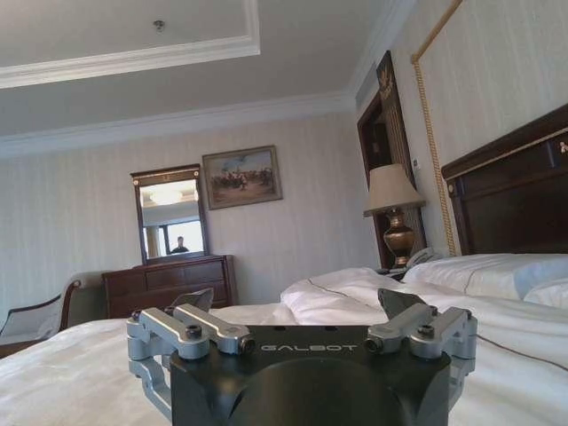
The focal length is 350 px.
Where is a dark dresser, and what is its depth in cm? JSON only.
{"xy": [140, 287], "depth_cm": 313.2}
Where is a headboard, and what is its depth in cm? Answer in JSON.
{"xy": [508, 186], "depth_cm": 151.6}
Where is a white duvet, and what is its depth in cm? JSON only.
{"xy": [72, 379], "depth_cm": 78.9}
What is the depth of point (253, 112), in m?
3.810
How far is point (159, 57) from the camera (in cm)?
281.0
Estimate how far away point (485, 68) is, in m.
1.612
